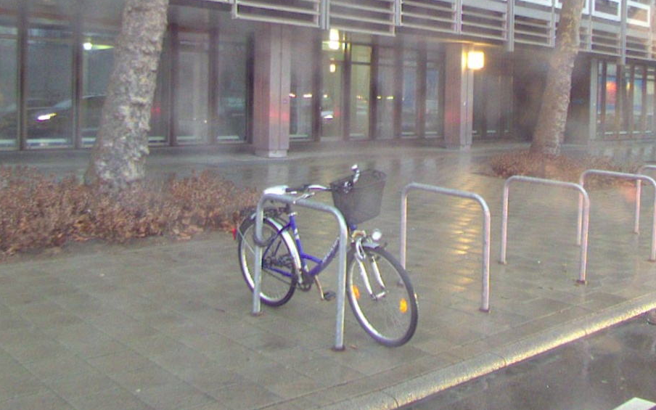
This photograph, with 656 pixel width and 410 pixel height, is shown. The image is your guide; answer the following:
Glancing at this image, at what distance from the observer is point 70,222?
23.6 feet

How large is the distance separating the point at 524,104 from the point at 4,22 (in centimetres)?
1942

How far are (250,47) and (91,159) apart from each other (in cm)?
1166

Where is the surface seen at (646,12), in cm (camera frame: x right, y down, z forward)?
(1317, -763, 2913)

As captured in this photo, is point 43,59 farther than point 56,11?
Yes

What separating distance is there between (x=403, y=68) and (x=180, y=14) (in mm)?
13854

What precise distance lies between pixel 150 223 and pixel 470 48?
16287 mm

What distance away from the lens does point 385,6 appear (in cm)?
1707

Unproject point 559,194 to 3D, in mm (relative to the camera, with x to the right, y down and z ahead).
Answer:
(3962, -196, 12415)

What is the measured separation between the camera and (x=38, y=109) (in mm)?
26904

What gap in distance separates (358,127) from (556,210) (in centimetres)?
1367

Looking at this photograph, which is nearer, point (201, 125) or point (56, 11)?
point (56, 11)

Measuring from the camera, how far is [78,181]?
7895 millimetres

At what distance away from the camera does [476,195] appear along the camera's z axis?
1169 cm

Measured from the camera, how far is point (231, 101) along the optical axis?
23.2 meters

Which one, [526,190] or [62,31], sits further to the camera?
[62,31]

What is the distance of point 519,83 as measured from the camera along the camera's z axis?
28665mm

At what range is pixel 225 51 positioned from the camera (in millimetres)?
19004

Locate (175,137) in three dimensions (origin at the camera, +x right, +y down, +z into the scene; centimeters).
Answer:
(-384, -166, 1813)

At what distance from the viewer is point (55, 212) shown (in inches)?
269

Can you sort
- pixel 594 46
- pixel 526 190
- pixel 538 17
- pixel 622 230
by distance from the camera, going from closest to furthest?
pixel 622 230 < pixel 526 190 < pixel 538 17 < pixel 594 46

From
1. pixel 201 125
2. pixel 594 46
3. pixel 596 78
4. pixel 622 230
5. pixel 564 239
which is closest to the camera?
pixel 564 239

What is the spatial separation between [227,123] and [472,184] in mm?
12011
